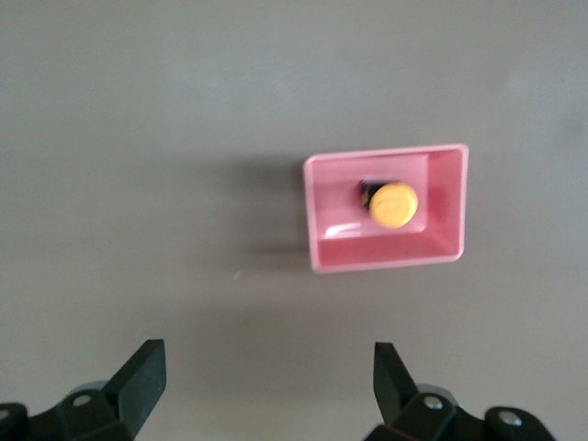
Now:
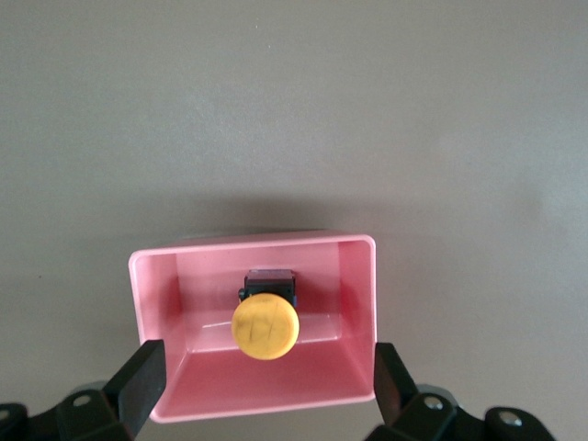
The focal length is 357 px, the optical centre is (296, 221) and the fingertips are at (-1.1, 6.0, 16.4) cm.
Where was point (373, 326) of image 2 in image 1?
[462, 211]
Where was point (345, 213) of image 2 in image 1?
[433, 136]
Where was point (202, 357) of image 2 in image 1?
[330, 242]
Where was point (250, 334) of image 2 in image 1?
[384, 210]
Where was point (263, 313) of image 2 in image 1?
[394, 195]
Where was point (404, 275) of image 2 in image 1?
[474, 184]
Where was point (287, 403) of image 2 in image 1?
[400, 261]
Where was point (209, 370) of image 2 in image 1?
[339, 248]
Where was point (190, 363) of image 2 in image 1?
[326, 243]
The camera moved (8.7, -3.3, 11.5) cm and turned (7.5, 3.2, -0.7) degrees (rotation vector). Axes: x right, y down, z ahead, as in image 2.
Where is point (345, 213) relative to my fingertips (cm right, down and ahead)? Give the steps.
Match in image 1: (433, 136)
Lens distortion: small
Corrected for the turn = (433, 136) rotated by (-7.5, -3.2, 0.7) degrees = (409, 187)
Parallax in x = 409 - 345 = 64 px
Pixels from centre = 409 - 296 = 113 px
Depth = (focal length · move right - pixels from centre · move ahead) / parallax = (357 · 8.7 - 113 · 11.5) / 64 = (3105.9 - 1299.5) / 64 = 1806.4 / 64 = 28.2 cm
Right of the camera = (x - centre x) · depth / focal length = (345 - 296) · 28.2 / 357 = 3.9 cm
Down from the camera = (y - centre y) · depth / focal length = (213 - 221) · 28.2 / 357 = -0.6 cm
From the fingertips = (right, down, depth) - fingertips = (3.9, -0.6, 28.2) - (-1.1, 6.0, 16.4) = (5.0, -6.6, 11.8) cm
Would closing now pinch that exact spot? no
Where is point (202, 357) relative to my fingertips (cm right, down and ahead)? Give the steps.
Match in image 1: (330, 242)
Lens distortion: small
Corrected for the turn = (330, 242) rotated by (-7.5, -3.2, 0.7) degrees = (310, 290)
Parallax in x = 310 - 202 = 108 px
Pixels from centre = 310 - 296 = 14 px
Depth = (focal length · move right - pixels from centre · move ahead) / parallax = (357 · 8.7 - 14 · 11.5) / 108 = (3105.9 - 161) / 108 = 2944.9 / 108 = 27.3 cm
Right of the camera = (x - centre x) · depth / focal length = (202 - 296) · 27.3 / 357 = -7.2 cm
Down from the camera = (y - centre y) · depth / focal length = (357 - 221) · 27.3 / 357 = 10.4 cm
From the fingertips = (right, down, depth) - fingertips = (-7.2, 10.4, 27.3) - (-1.1, 6.0, 16.4) = (-6.1, 4.4, 10.9) cm
Would closing now pinch that exact spot? no
